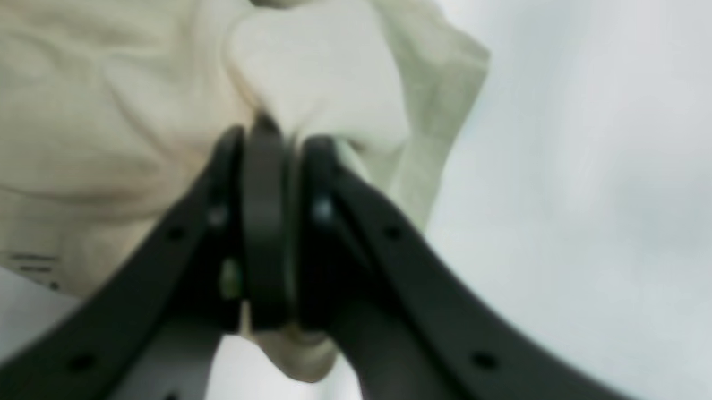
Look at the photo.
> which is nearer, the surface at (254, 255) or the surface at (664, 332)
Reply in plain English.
In the comparison between the surface at (254, 255) and the surface at (664, 332), the closer to the camera is the surface at (254, 255).
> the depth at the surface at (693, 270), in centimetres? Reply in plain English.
The depth of the surface at (693, 270) is 21.5 cm.
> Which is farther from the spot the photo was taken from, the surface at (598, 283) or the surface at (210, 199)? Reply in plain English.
In this photo, of the surface at (598, 283) and the surface at (210, 199), the more distant one is the surface at (598, 283).
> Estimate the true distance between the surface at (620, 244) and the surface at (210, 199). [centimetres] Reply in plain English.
The distance separating the surface at (620, 244) and the surface at (210, 199) is roughly 18.8 cm.
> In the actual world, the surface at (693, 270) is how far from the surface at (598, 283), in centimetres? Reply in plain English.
In the real scene, the surface at (693, 270) and the surface at (598, 283) are separated by 3.4 cm, point to point.
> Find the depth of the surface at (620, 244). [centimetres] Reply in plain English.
Relative to the camera, the surface at (620, 244) sits at a depth of 22.0 cm.
